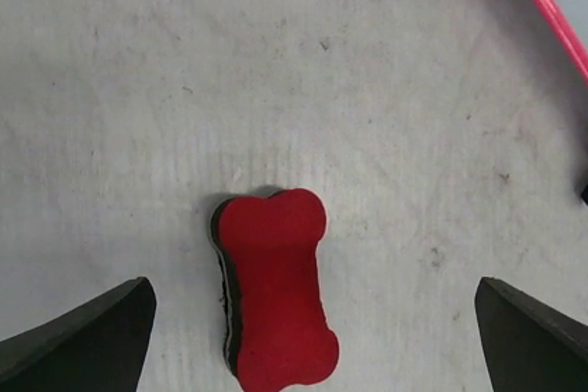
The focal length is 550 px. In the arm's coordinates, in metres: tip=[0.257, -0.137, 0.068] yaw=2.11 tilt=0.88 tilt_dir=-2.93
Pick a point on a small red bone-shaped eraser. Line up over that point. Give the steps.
Small red bone-shaped eraser: at (275, 291)
Where the gripper would land: (269, 268)
Offset right in the image ≈ 0.001 m
Offset up in the image ≈ -0.008 m
Image right, in the arm's axes = (cos(yaw), sin(yaw)) = (cos(2.11), sin(2.11)) = (-0.513, 0.858)
Image up, in the arm's axes = (-sin(yaw), cos(yaw)) = (-0.858, -0.513)
Move = offset right × image right + offset up × image up = 0.001 × (-0.513, 0.858) + (-0.008) × (-0.858, -0.513) = (0.006, 0.005) m
Target = tip + move = (0.257, -0.137) + (0.006, 0.005) = (0.263, -0.132) m
Distance to move = √(0.006² + 0.005²) = 0.008 m
Already lined up (within 0.02 m)? 0.008 < 0.02, so yes
